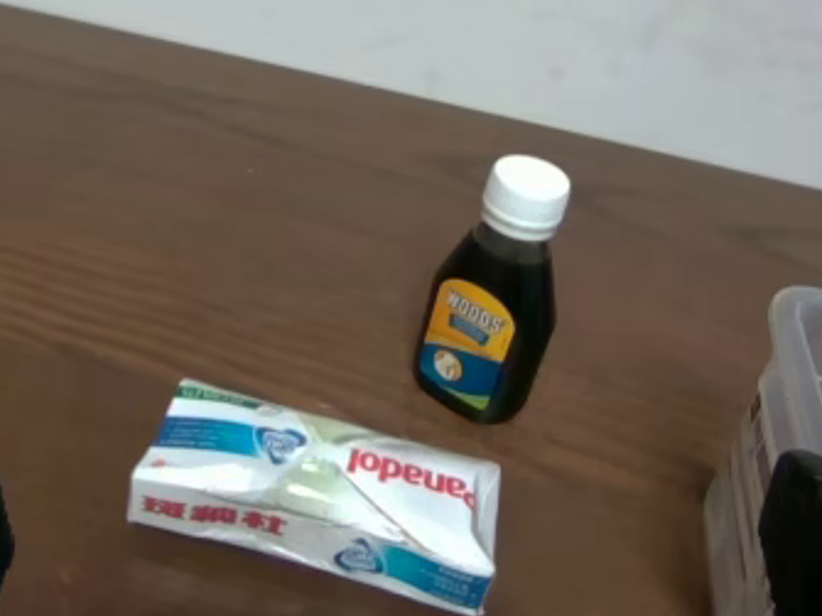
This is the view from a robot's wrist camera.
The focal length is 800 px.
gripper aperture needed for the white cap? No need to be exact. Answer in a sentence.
I'd estimate 3 centimeters.
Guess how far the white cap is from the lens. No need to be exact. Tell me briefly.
Looks like 29 centimeters.
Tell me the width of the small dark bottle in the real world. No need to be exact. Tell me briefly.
5 centimeters
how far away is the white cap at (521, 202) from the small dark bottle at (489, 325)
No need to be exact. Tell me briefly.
Approximately 5 centimeters.
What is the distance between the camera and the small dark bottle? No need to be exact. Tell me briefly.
Approximately 31 centimeters.
